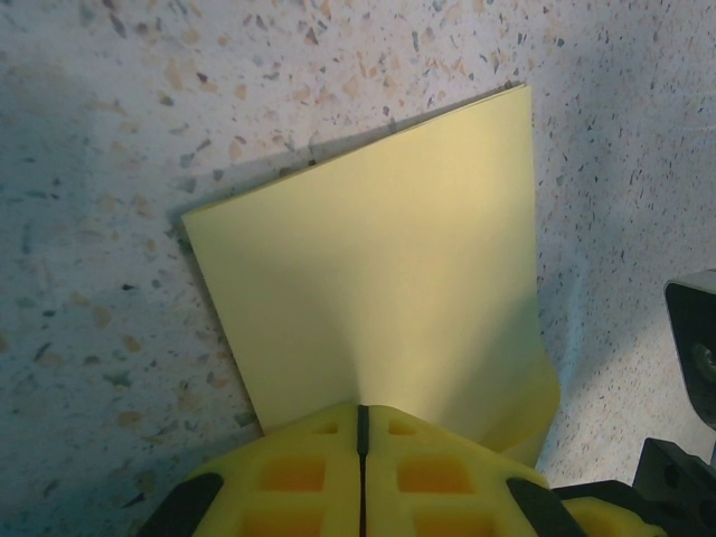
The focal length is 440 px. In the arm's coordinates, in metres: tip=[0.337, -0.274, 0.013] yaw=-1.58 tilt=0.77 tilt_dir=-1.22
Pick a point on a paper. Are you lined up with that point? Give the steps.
Paper: at (371, 276)
Going straight down, the gripper lands at: (354, 422)
Error right in the picture ≈ 0.004 m
Error up in the picture ≈ 0.032 m
Picture right, in the arm's axes = (cos(yaw), sin(yaw)) = (cos(-1.58), sin(-1.58)) = (-0.009, -1.000)
Picture up, in the arm's axes = (-sin(yaw), cos(yaw)) = (1.000, -0.009)
Move = error right × picture right + error up × picture up = 0.004 × (-0.009, -1.000) + 0.032 × (1.000, -0.009) = (0.032, -0.004) m
Goal = tip + move = (0.337, -0.274) + (0.032, -0.004) = (0.369, -0.278) m
Distance to move = √(0.032² + (-0.004)²) = 0.032 m
Lined up (within 0.02 m)? 0.032 ≥ 0.02, so no
